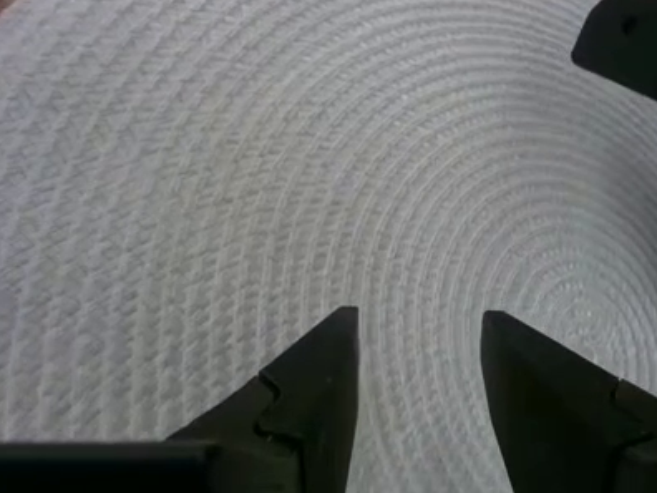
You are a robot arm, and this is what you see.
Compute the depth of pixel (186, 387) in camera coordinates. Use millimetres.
124 millimetres or so.
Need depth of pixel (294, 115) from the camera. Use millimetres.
Close to 153 millimetres.
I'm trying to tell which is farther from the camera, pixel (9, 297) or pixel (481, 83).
Looks like pixel (481, 83).
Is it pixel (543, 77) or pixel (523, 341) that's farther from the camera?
Looks like pixel (543, 77).
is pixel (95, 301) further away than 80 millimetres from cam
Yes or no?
Yes.
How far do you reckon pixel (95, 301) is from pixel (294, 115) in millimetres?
Roughly 71 millimetres in a straight line.
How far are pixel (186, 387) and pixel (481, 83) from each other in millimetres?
Approximately 137 millimetres.
